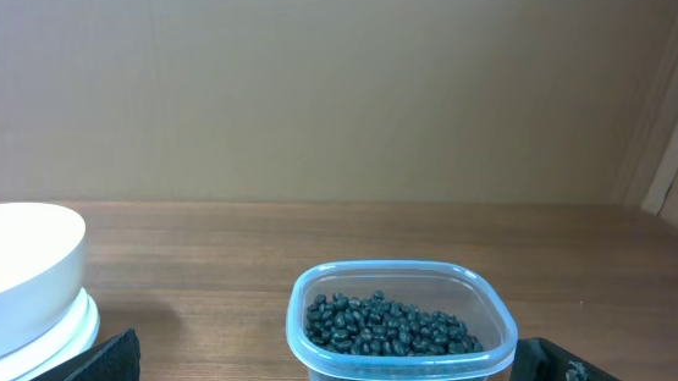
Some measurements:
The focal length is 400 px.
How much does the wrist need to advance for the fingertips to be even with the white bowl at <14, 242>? About 24.4 cm
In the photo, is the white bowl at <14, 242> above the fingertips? Yes
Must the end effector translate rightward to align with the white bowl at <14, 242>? No
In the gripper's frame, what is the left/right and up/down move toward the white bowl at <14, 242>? 29.6 cm left and 10.6 cm down
